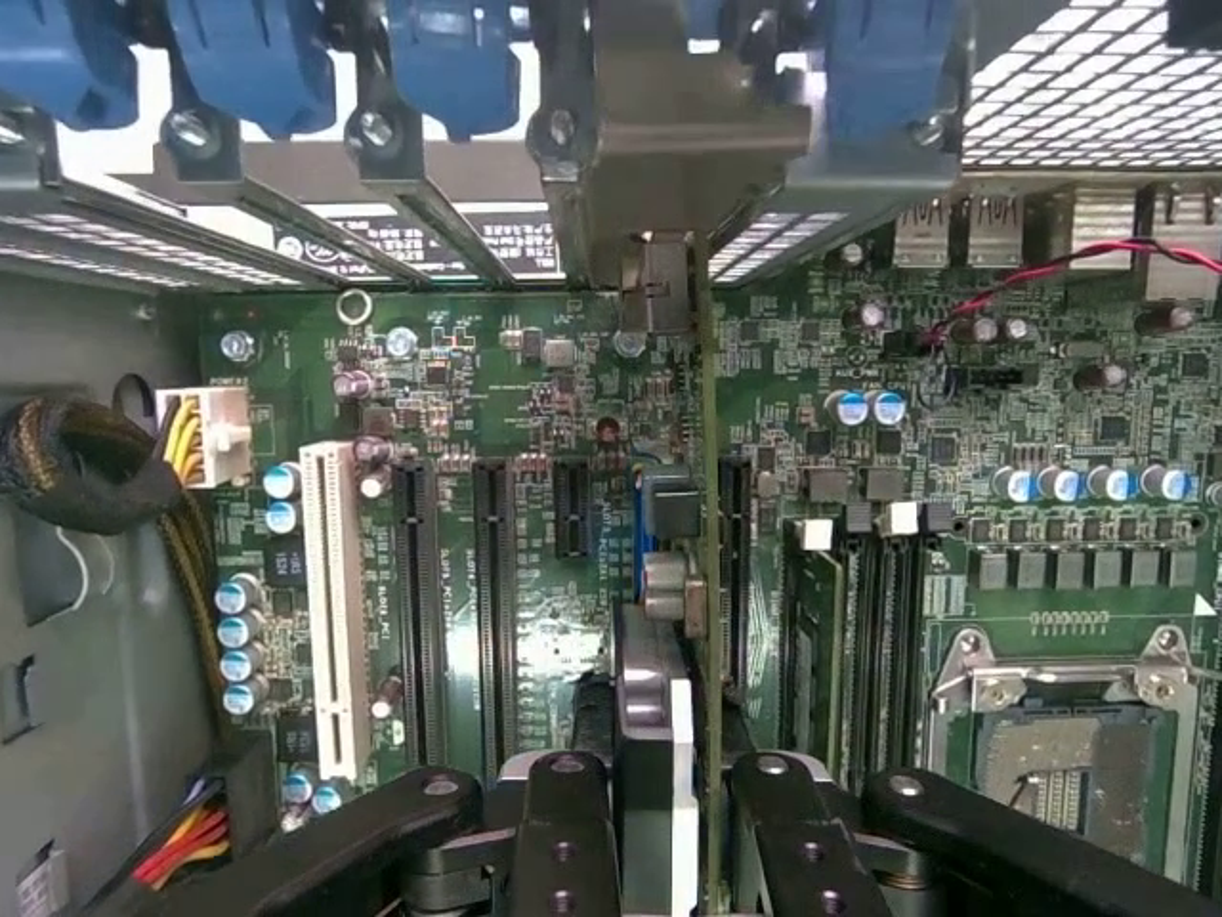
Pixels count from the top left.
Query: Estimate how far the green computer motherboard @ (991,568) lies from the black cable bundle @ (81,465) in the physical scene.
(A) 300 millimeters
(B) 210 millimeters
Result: B
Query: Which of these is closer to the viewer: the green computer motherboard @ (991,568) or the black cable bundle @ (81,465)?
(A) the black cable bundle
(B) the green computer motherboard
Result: A
